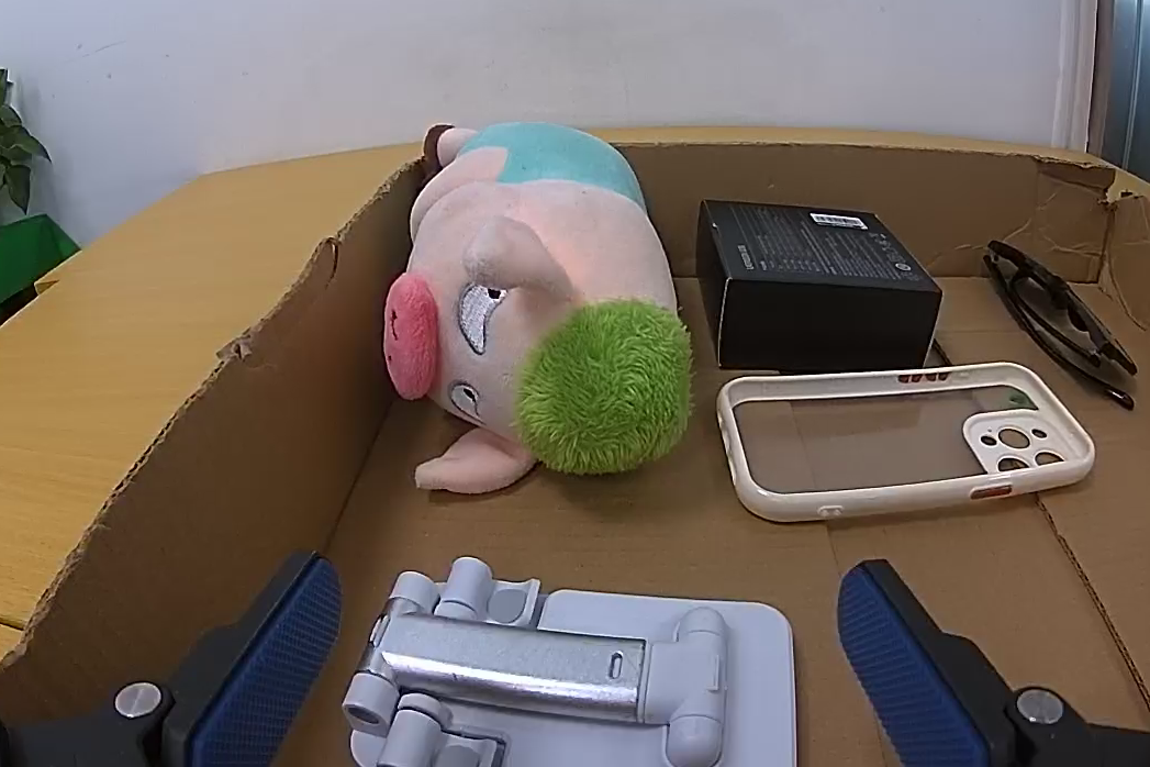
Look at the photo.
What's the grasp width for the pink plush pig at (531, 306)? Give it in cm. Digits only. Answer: 9.5
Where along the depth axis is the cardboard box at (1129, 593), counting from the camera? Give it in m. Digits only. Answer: 0.163
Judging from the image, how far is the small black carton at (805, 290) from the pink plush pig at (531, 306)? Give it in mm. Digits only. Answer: 130
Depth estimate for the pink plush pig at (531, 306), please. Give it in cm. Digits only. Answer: 19.7
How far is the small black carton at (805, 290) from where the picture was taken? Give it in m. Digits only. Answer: 0.270
